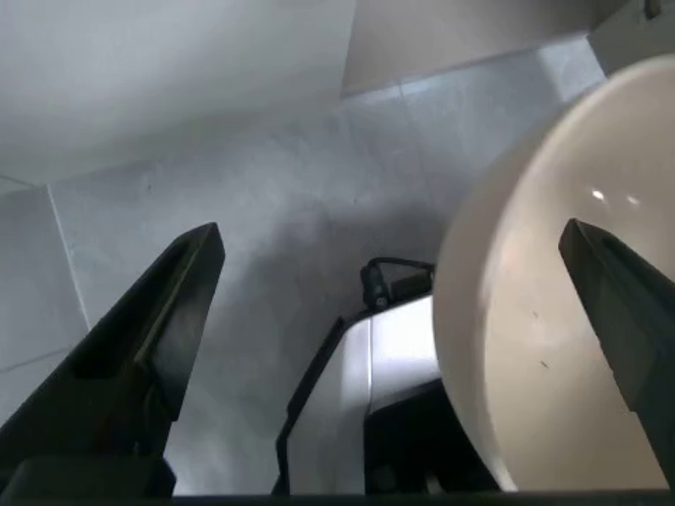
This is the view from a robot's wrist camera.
<question>Which lies at the greater depth: point [530, 302] or point [345, 436]?</question>
<answer>point [345, 436]</answer>
<question>Range to point [286, 345]?</question>
<answer>71.2 cm</answer>
<question>Quick one: depth of point [243, 96]?</question>
<answer>50.4 cm</answer>
<question>Tell me the distance between the camera and point [553, 34].</question>
<answer>59.7 cm</answer>
<question>how far away is point [248, 121] from the camera in this shot</question>
<answer>58.1 cm</answer>
<question>Quick one: depth of point [236, 79]?</question>
<answer>45.6 cm</answer>
